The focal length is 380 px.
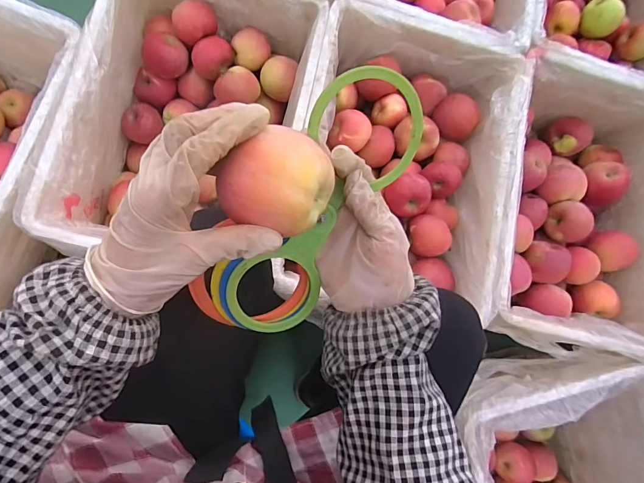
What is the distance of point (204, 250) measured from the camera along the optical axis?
23.3 cm

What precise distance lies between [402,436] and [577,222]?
63.5 cm

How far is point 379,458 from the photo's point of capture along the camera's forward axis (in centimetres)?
30.3

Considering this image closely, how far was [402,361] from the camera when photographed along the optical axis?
1.019 ft

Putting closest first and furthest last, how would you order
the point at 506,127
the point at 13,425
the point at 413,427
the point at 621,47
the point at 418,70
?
the point at 13,425 < the point at 413,427 < the point at 506,127 < the point at 418,70 < the point at 621,47

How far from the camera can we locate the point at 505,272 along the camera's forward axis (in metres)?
0.616

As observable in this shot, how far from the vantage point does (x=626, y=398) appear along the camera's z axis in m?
0.709

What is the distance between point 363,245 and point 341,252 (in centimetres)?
2.1

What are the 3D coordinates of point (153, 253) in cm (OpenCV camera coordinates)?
(-10.0, 0.7, 21.8)

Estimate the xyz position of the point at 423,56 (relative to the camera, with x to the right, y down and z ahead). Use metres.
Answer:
(0.181, -0.337, 0.714)

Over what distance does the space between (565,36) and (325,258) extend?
81.2cm

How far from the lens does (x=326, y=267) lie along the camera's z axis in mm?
322

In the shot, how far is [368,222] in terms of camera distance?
0.302m

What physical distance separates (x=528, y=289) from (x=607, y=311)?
16.0cm

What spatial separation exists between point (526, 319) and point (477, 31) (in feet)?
1.579

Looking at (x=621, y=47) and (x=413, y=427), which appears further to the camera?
(x=621, y=47)

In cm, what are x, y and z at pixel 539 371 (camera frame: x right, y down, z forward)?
(38.3, 23.1, 71.6)

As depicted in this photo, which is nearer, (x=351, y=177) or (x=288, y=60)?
(x=351, y=177)

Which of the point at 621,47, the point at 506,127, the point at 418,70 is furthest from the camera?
the point at 621,47

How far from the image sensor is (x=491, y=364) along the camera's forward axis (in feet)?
2.382

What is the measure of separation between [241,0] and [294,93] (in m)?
0.186

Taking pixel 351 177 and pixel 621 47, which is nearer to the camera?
pixel 351 177

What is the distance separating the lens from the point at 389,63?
71.9 cm
